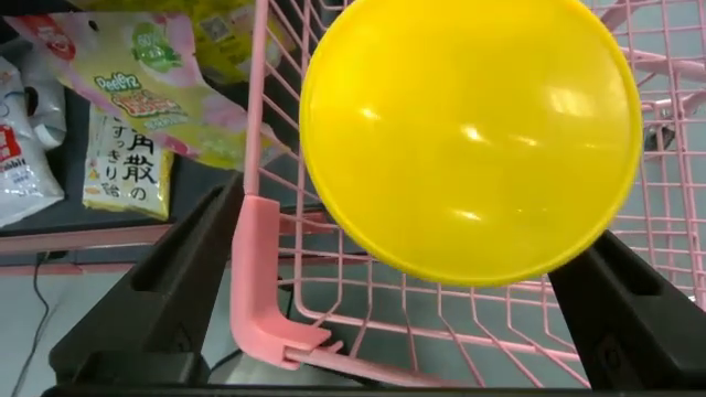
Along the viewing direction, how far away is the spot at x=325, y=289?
944 millimeters

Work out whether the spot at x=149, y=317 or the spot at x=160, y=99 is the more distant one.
the spot at x=160, y=99

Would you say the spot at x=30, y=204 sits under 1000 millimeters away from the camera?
yes

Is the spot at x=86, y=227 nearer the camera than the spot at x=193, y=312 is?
no

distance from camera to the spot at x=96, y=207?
466 millimeters

